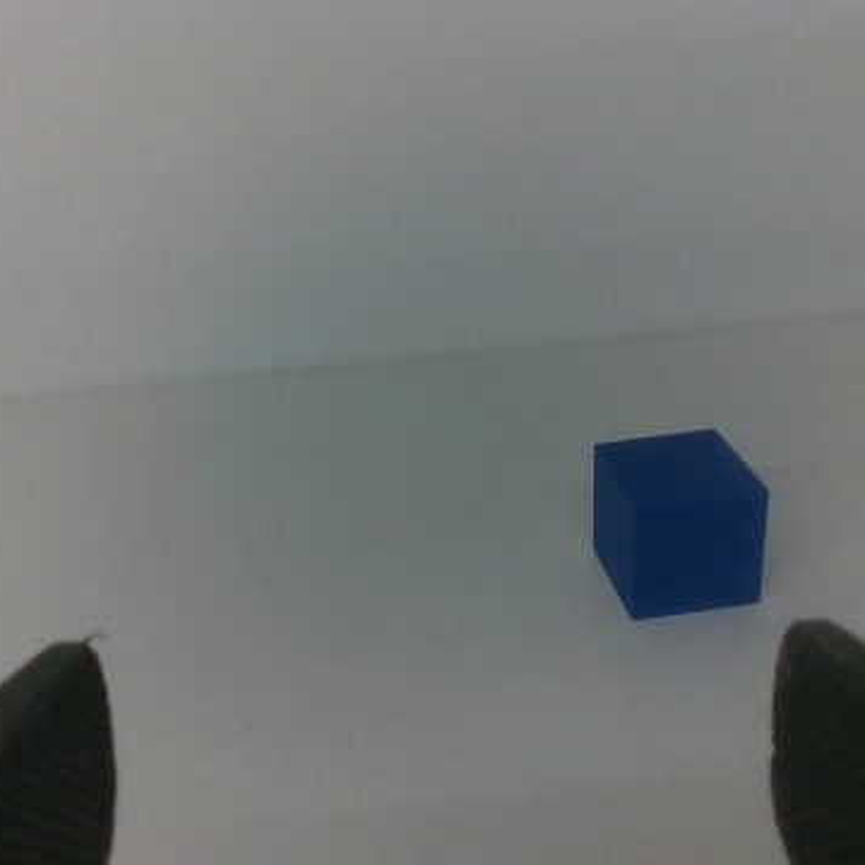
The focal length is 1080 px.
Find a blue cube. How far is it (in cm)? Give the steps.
Position in the image: (681, 496)
Edges: (670, 437), (693, 611)
Size in pixels = √((693 − 670)² + (611 − 437)²) = 176 px
Real size ≈ 6.6 cm
Distance from the camera = focal length × real size / size in pixels = 1080 × 6.6 / 176 = 40.5 cm
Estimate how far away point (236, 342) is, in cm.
62.6
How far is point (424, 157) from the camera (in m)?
0.585
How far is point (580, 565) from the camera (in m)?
0.445
